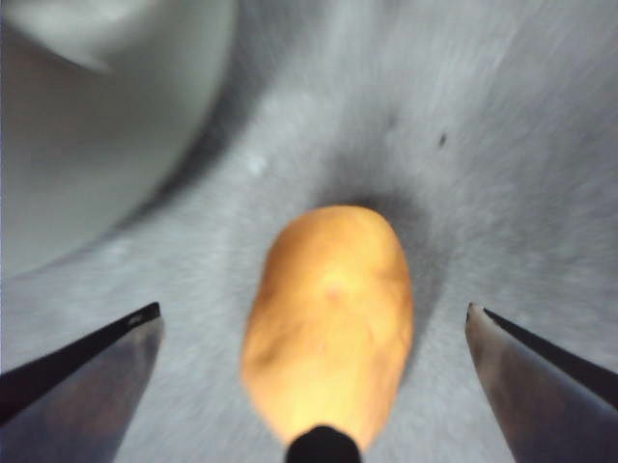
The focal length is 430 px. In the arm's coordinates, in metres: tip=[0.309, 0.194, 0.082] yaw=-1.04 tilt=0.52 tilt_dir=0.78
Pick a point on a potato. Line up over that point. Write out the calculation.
Potato: pixel (330, 319)
Where the gripper would land: (321, 311)
Gap right in the picture ≈ 0.003 m
Gap up in the picture ≈ -0.003 m
Picture right, in the arm's axes = (cos(yaw), sin(yaw)) = (cos(-1.04), sin(-1.04)) = (0.506, -0.862)
Picture up, in the arm's axes = (-sin(yaw), cos(yaw)) = (0.862, 0.506)
Move = gap right × picture right + gap up × picture up = 0.003 × (0.506, -0.862) + (-0.003) × (0.862, 0.506) = (-0.001, -0.004) m
Goal = tip + move = (0.309, 0.194) + (-0.001, -0.004) = (0.308, 0.190) m
Distance to move = √((-0.001)² + (-0.004)²) = 0.004 m
Lined up already (within 0.02 m)? 0.004 < 0.02, so yes
